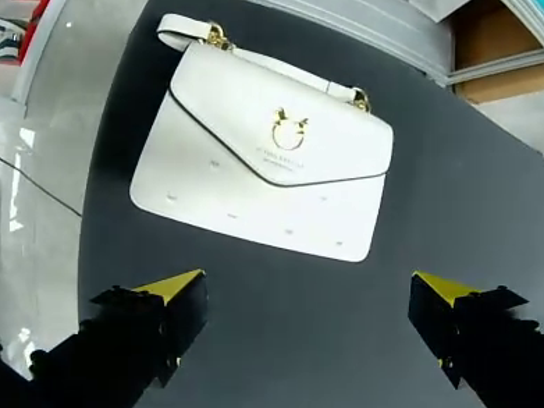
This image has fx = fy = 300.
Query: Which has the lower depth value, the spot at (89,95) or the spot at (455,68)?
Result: the spot at (89,95)
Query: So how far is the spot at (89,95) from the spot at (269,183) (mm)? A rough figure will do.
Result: approx. 980 mm
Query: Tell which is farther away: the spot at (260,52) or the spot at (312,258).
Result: the spot at (312,258)
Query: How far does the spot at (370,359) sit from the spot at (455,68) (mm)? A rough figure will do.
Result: approx. 1338 mm
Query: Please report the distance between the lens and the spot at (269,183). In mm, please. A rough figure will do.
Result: approx. 215 mm
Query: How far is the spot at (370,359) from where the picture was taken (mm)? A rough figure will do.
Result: approx. 342 mm
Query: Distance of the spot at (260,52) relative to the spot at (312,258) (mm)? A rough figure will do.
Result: approx. 214 mm
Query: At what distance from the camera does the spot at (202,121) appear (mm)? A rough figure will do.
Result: approx. 198 mm
